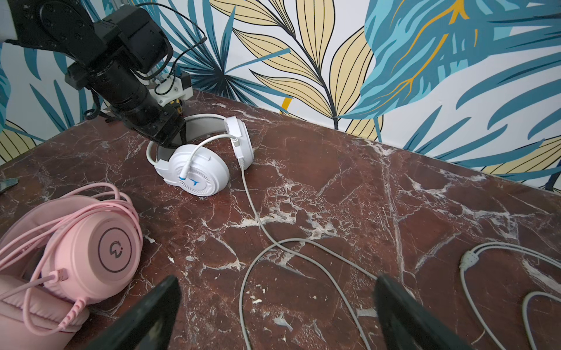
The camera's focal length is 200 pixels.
The spot at pixel [396, 148] lies at roughly 457 millimeters from the camera.
The pink over-ear headset at [91, 251] lies at roughly 218 millimeters from the camera.
The spot at pixel [382, 52] lies at roughly 388 millimeters from the camera.
The spot at pixel [459, 334] lies at roughly 243 millimeters from the camera.
The spot at pixel [386, 19] lies at roughly 356 millimeters from the camera.
The spot at pixel [84, 325] lies at roughly 249 millimeters from the camera.
Comparing the spot at pixel [479, 171] and the spot at pixel [196, 59], the more distant object is the spot at pixel [196, 59].
